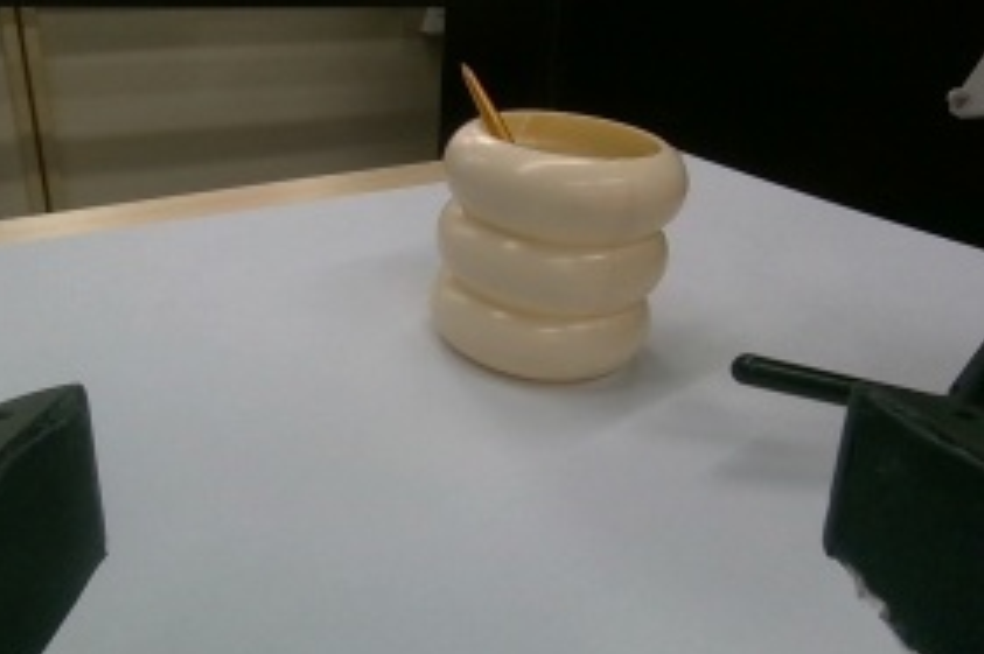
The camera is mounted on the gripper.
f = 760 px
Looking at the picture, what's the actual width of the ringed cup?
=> 9.8 centimeters
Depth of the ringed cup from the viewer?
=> 30.5 centimeters
